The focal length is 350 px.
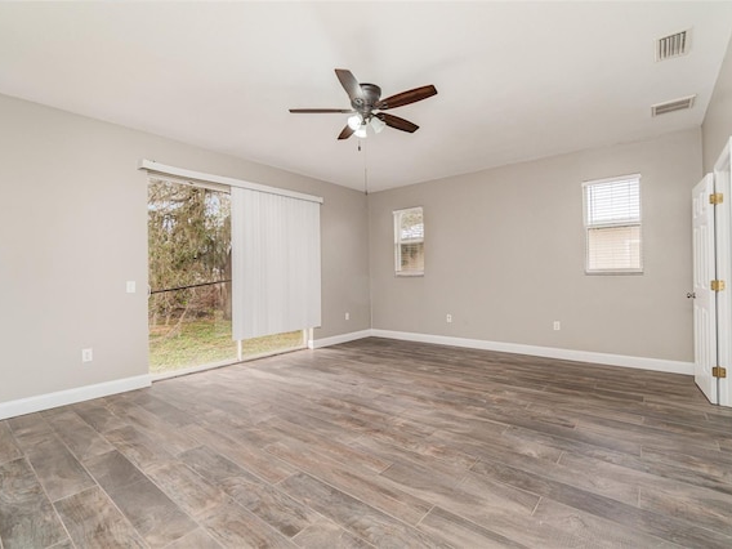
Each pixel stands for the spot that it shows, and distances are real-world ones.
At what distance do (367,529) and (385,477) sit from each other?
1.43 feet

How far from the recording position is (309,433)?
2675 mm

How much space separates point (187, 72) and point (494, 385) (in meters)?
4.05

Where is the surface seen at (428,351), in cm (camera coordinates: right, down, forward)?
(98, 120, 546)

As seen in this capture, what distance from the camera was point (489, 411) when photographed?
9.85 ft

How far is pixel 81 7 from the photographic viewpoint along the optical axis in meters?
2.16

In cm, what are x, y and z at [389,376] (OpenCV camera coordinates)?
(29, 121, 413)

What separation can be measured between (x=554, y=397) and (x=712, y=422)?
3.59 feet

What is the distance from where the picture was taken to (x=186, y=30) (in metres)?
2.35

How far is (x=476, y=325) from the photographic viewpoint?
18.3ft

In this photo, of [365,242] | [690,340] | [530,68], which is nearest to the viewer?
[530,68]

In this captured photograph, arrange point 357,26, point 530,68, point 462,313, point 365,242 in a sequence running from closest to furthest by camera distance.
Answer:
point 357,26 < point 530,68 < point 462,313 < point 365,242

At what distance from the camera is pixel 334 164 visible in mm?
5170

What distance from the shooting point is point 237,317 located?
4.69 meters

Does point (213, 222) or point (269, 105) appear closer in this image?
point (269, 105)

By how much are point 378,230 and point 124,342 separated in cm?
446

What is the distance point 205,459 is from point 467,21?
333 centimetres

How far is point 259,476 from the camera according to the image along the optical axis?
2106 mm

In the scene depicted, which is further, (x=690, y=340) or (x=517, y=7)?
(x=690, y=340)

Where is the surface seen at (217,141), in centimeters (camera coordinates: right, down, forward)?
(-178, -160, 423)

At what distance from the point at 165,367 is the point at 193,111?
299 centimetres

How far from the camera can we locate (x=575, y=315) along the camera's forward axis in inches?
185

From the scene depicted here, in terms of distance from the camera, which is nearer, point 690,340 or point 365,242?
point 690,340
